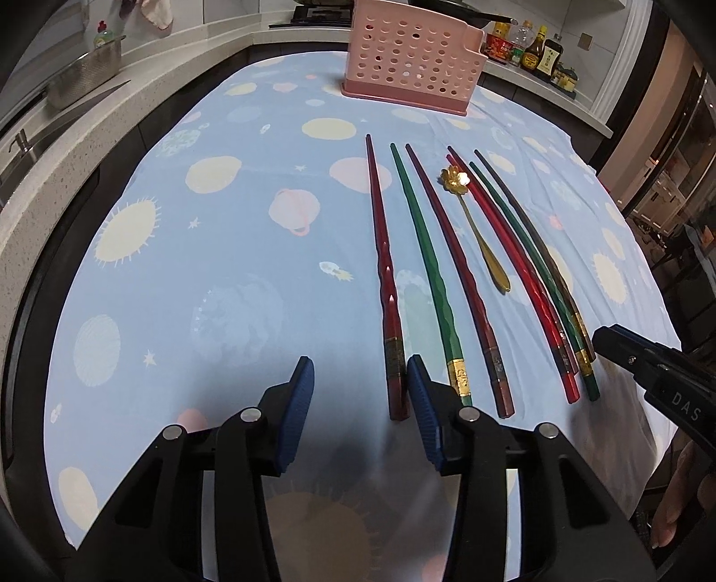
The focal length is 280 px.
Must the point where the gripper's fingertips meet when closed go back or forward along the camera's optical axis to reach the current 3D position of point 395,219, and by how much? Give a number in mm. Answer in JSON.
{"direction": "forward", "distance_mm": 51}

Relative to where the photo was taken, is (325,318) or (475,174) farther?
(475,174)

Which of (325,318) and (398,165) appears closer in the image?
(325,318)

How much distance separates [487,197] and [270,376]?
21.3 centimetres

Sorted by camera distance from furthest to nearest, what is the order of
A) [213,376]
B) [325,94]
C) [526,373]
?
1. [325,94]
2. [526,373]
3. [213,376]

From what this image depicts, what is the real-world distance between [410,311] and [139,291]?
0.164 metres

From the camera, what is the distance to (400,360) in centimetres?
13.0

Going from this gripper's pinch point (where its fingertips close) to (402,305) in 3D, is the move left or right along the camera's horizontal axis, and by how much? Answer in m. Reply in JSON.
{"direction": "right", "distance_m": 0.024}

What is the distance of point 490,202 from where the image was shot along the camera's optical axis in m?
0.205

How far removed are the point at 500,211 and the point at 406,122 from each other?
15.5 cm

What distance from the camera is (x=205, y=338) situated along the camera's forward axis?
124 mm

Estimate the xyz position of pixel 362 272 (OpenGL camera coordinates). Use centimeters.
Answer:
(0.2, 1.0, -15.6)

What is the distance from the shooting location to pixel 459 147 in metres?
0.256

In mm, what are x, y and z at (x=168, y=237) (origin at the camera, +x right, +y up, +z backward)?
(-130, 36, -152)

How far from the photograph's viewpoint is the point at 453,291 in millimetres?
158

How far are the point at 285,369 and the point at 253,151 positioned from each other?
0.188 meters

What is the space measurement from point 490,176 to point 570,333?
168mm

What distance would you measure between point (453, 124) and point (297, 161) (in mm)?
220

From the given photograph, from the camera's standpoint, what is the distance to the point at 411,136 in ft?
0.822

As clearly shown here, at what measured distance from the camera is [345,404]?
11.8 cm

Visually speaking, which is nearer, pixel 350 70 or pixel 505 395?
pixel 505 395

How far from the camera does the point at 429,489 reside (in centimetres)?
10.0

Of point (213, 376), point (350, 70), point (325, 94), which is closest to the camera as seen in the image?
point (213, 376)

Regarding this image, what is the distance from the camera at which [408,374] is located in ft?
0.394

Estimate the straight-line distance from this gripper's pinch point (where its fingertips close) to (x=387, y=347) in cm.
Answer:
1.7

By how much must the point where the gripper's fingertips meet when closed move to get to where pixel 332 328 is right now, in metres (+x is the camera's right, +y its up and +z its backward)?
(-0.013, 0.016, -0.006)

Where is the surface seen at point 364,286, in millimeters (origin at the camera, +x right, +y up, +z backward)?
(3, 2, -151)
